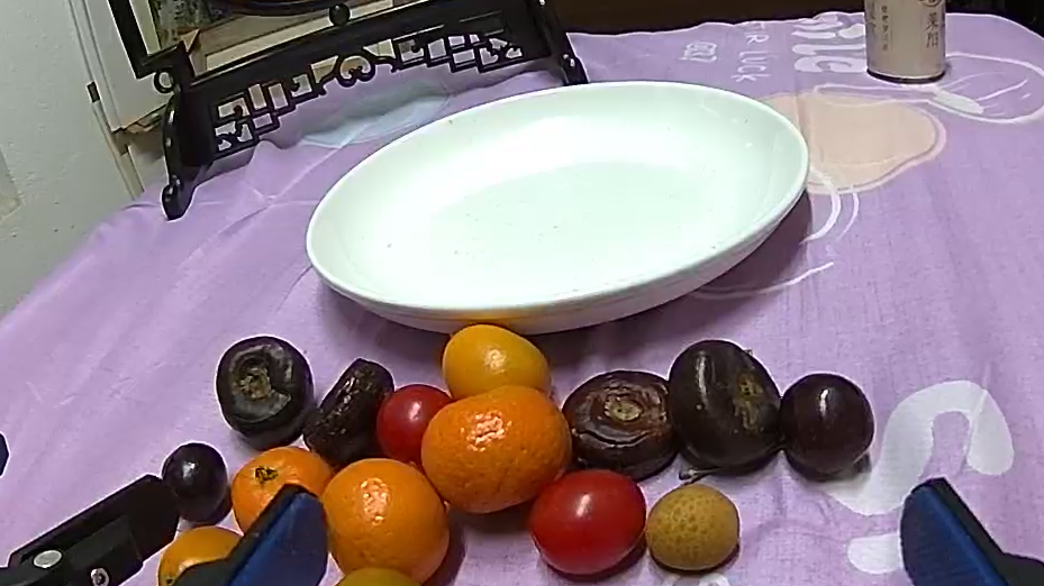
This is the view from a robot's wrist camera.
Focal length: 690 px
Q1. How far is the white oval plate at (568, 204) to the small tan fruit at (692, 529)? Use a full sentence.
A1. The real-world distance between the white oval plate at (568, 204) and the small tan fruit at (692, 529) is approximately 23.2cm.

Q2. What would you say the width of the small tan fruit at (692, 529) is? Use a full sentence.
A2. The physical width of the small tan fruit at (692, 529) comes out to 2.5cm.

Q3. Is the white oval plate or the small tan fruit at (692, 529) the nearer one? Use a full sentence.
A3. Between the white oval plate and the small tan fruit at (692, 529), the lens is nearest to the small tan fruit.

